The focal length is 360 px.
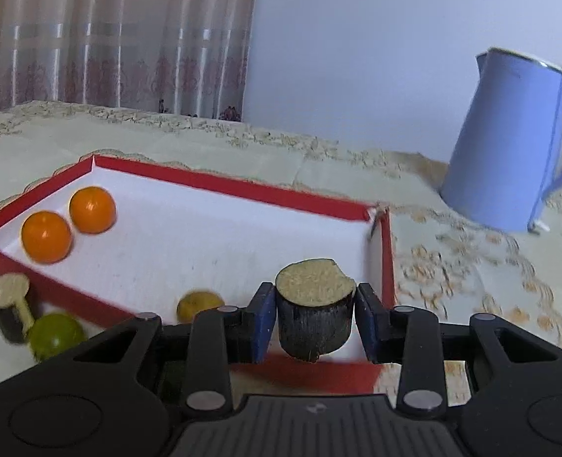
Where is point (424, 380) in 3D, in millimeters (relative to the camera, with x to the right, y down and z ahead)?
(27, 29, 63)

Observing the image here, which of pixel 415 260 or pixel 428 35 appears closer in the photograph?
pixel 415 260

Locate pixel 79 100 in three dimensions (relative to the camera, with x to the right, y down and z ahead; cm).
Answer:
(-60.5, -36.4, 93.3)

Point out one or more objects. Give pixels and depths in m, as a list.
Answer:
- red tray [239, 188]: 0.353 m

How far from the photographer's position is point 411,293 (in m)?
0.291

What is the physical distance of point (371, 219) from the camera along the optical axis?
34.0 centimetres

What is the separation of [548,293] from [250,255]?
0.971ft

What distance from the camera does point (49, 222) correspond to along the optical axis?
24.7cm

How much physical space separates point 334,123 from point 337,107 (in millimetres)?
54

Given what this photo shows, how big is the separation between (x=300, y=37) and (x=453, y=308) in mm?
1118

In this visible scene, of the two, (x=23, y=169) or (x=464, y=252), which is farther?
(x=23, y=169)

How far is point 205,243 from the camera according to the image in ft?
1.028

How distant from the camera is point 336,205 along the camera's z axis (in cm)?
34.2

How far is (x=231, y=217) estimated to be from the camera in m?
0.353

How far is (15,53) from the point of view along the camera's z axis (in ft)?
2.315

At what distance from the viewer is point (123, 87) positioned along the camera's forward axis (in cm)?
95.7

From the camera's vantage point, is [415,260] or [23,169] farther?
[23,169]

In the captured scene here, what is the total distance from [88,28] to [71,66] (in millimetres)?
122
